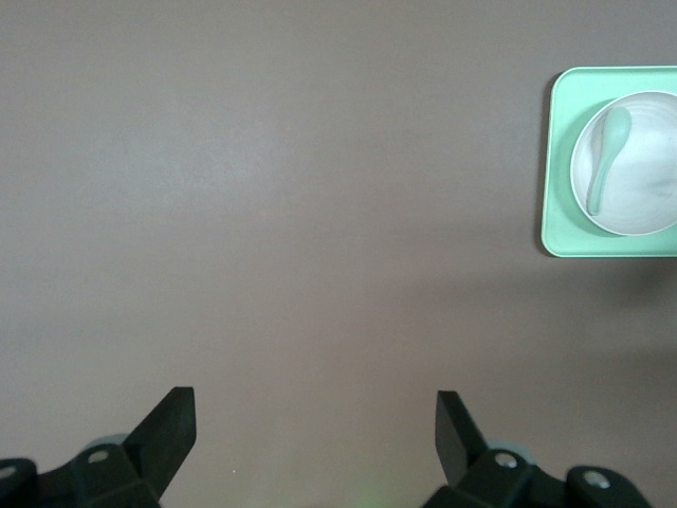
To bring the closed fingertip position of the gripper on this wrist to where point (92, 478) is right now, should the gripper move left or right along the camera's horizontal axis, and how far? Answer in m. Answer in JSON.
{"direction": "left", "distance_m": 0.048}

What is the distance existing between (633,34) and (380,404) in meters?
0.648

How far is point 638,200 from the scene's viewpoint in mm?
587

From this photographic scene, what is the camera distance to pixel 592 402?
64.9cm

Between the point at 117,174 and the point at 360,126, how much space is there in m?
0.365

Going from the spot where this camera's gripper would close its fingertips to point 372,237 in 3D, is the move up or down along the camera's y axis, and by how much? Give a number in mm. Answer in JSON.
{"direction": "up", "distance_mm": 94}

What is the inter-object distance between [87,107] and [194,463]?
58.0cm

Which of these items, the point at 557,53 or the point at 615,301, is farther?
the point at 615,301

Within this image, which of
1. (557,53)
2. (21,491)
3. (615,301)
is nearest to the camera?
(21,491)

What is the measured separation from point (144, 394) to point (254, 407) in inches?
7.08

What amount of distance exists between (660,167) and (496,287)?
28.2cm

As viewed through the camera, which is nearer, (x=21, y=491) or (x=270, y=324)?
(x=21, y=491)

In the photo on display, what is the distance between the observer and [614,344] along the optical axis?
2.078 feet

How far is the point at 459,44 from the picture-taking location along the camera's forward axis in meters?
0.569

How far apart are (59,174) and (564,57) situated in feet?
2.459

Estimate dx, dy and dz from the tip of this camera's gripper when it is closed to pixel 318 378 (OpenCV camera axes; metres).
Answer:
(-0.026, 0.128, 0.486)

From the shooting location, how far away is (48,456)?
679 mm

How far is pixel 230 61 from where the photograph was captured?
578 mm

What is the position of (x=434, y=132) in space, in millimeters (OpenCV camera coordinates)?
(133, -181, 589)

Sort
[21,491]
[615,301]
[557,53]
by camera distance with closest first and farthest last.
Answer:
1. [21,491]
2. [557,53]
3. [615,301]

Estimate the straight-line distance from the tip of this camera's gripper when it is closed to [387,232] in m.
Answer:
0.466

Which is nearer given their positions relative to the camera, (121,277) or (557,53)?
(557,53)

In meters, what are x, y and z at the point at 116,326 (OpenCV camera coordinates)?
(-0.354, 0.107, 0.642)

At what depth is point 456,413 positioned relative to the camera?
0.131m

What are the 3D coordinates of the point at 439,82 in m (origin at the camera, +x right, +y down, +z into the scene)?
(0.138, -0.250, 0.577)

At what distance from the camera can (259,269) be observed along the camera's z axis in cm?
62.4

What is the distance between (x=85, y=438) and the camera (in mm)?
673
